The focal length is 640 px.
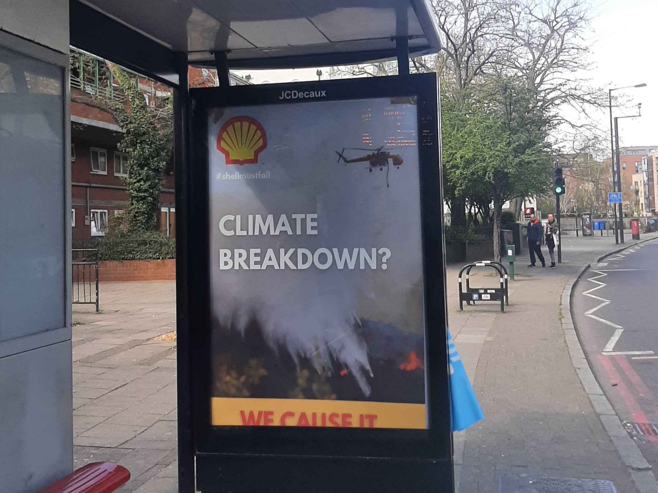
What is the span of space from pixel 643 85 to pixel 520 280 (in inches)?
808

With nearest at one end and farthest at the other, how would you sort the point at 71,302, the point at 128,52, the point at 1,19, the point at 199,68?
the point at 1,19 < the point at 71,302 < the point at 128,52 < the point at 199,68

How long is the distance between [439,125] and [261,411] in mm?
1853

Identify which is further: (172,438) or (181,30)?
(172,438)

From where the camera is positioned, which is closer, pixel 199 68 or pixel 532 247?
pixel 199 68

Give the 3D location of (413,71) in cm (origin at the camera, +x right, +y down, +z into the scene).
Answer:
(333, -690, 2530)

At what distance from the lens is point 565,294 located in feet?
50.2

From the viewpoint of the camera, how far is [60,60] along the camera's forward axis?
8.42 ft

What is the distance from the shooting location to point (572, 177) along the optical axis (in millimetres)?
38844

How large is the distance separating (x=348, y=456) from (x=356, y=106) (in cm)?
189

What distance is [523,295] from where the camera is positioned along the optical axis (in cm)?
1550

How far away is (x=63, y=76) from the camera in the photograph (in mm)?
2617

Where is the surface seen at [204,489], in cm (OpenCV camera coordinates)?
(-71, 139, 367)

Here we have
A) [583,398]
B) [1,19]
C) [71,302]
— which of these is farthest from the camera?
[583,398]

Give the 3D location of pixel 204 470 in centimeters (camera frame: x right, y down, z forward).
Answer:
(-71, 127, 365)

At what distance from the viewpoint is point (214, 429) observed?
3.63m

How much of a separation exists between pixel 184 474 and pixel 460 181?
19.1m

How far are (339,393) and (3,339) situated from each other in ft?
5.80

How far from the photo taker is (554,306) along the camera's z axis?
44.2 feet

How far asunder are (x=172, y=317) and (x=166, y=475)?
8.58 m

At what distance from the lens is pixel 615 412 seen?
20.3 ft

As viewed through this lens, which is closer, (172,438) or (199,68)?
(199,68)

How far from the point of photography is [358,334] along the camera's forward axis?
3504 millimetres
